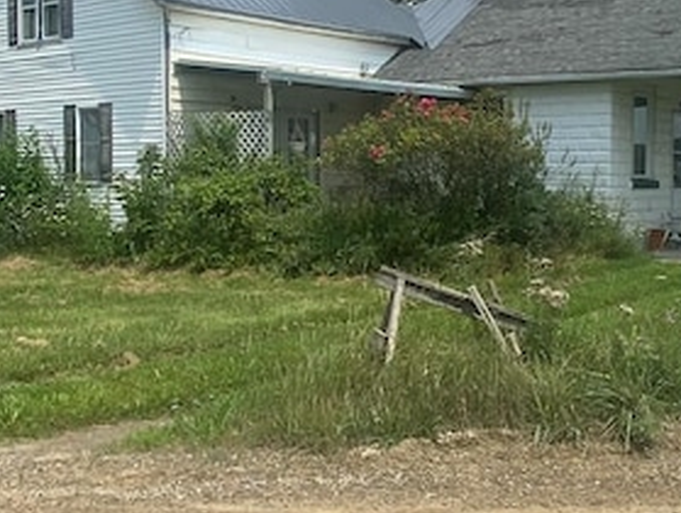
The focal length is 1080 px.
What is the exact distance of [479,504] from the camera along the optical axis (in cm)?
517

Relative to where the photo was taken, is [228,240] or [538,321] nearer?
[538,321]

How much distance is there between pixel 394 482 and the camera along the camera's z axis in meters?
5.58

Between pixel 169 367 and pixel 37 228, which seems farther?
pixel 37 228

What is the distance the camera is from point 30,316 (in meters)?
12.1

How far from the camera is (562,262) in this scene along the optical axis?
14565 millimetres

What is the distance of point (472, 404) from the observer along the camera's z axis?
6.40 meters

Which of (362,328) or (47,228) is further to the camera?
(47,228)

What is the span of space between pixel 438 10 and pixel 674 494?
2109 cm

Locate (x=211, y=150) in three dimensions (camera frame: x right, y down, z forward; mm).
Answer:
(-2033, -1713, 17711)

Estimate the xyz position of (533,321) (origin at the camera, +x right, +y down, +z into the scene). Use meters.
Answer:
(1.28, 0.43, 7.15)

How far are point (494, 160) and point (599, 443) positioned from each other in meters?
9.03

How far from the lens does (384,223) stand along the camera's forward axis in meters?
15.1

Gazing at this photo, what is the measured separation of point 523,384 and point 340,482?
137cm

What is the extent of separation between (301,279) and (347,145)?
1.97m

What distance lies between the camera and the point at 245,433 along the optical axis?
21.1 feet

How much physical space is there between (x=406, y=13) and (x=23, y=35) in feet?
27.2

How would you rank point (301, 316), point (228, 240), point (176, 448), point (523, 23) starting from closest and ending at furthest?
point (176, 448)
point (301, 316)
point (228, 240)
point (523, 23)

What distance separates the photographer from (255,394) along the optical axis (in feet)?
22.9

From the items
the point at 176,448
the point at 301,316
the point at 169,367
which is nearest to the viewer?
the point at 176,448

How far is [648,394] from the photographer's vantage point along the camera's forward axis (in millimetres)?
6291

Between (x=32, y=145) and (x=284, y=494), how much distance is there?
15928 mm

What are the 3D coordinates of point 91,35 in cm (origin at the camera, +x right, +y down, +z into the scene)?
(-463, -418, 2100)
